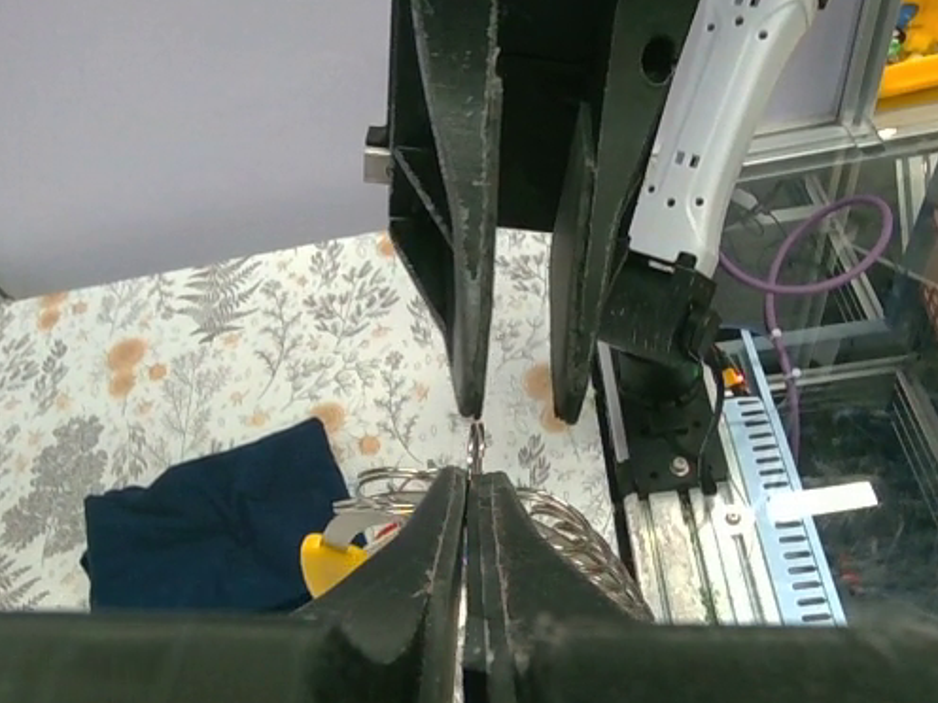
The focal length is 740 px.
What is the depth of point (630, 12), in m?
0.149
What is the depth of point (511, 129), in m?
0.190
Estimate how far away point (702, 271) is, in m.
0.490
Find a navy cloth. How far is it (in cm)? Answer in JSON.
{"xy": [205, 539], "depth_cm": 57.9}
